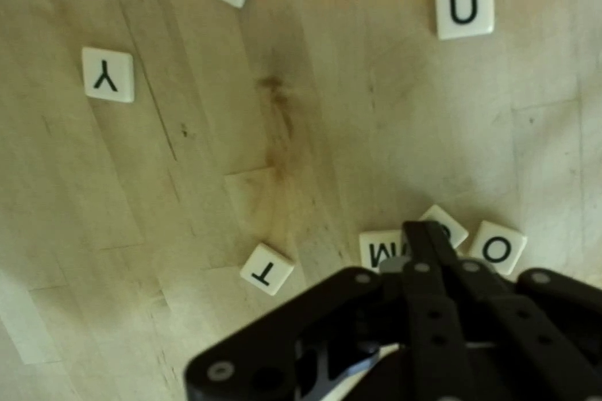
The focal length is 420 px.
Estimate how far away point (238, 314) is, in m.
0.200
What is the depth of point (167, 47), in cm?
16.2
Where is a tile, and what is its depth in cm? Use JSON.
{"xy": [454, 228], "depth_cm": 17.1}
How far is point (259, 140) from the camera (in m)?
0.170
